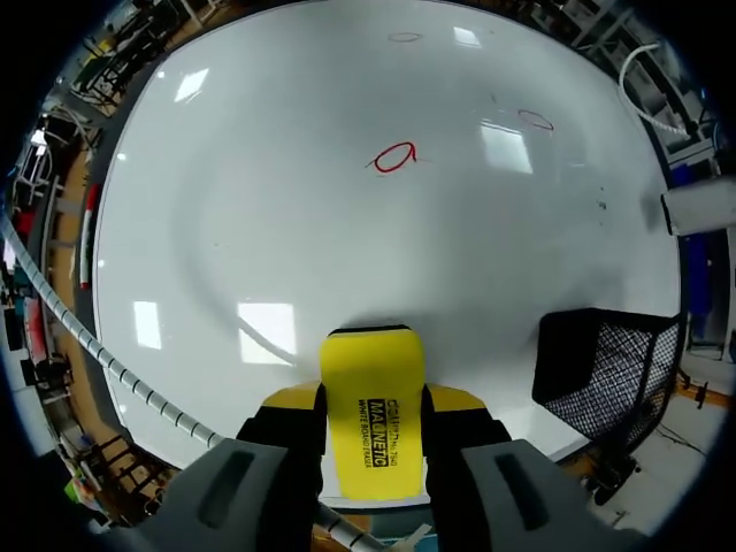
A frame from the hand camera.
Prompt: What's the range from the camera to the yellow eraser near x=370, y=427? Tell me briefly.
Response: 0.094 m or so.

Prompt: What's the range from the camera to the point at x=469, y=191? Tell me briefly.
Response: 0.144 m or so.

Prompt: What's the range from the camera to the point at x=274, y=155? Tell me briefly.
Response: 0.143 m or so.

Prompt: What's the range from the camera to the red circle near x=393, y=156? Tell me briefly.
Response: 0.144 m or so.

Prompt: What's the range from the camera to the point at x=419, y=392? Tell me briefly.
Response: 0.096 m or so.

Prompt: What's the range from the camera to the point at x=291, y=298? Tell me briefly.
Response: 0.141 m or so.

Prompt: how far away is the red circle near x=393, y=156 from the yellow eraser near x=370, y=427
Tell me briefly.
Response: About 0.155 m apart.

